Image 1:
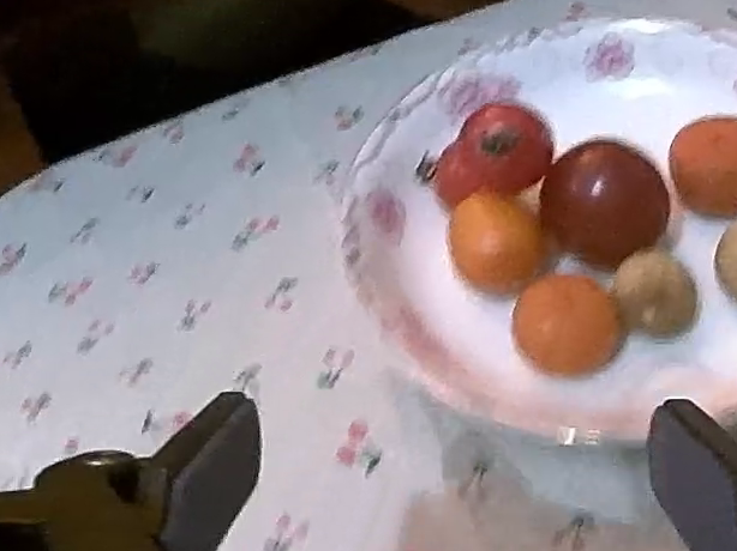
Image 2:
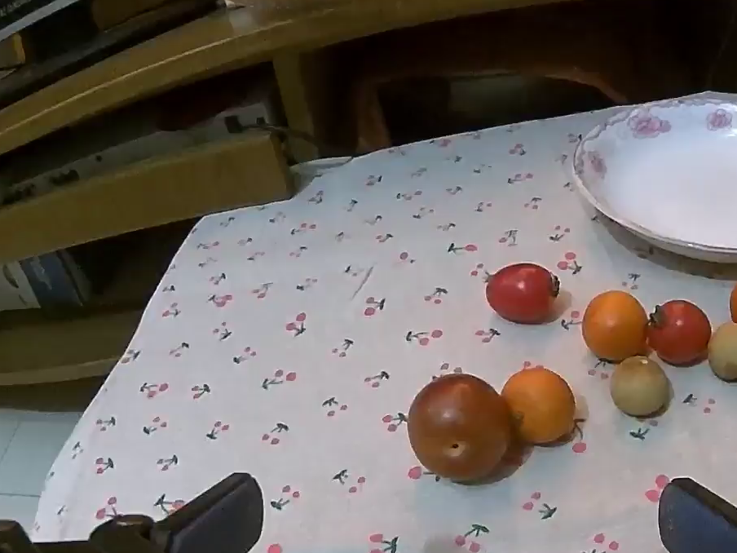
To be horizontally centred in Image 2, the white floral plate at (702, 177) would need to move left.
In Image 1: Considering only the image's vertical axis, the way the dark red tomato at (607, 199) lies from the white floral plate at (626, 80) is down.
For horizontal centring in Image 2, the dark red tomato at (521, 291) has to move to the left.
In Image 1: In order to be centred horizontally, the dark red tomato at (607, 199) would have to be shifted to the left.
